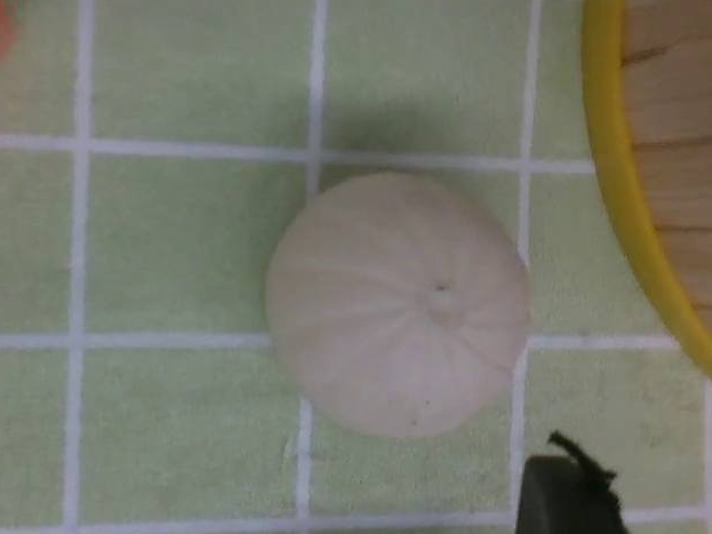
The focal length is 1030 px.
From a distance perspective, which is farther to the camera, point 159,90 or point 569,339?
point 569,339

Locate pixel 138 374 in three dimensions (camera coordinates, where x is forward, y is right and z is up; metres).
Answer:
(0.210, -0.045, -0.022)

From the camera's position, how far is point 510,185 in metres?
0.230

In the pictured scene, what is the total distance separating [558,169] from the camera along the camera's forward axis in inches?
9.18

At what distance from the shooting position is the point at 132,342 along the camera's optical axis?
0.687 ft

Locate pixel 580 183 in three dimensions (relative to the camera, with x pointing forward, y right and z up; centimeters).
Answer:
(23.5, 5.0, 1.9)

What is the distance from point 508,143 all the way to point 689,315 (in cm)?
5.4

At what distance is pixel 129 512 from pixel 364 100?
100 millimetres

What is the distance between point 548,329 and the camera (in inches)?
9.18

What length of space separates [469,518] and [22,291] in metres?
0.108

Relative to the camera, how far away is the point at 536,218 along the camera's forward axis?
23.2 centimetres

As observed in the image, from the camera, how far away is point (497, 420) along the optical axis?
9.09 inches

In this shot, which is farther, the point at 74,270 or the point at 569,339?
the point at 569,339

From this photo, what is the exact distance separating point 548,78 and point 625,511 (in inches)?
3.92

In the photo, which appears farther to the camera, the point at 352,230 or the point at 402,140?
the point at 402,140

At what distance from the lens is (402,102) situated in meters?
0.223

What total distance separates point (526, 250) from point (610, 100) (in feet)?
0.120

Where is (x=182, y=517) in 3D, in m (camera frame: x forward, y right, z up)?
(0.213, -0.036, -0.052)

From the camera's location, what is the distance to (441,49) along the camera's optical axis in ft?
0.740

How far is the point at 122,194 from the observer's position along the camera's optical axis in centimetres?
20.8

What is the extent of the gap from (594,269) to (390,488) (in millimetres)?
67
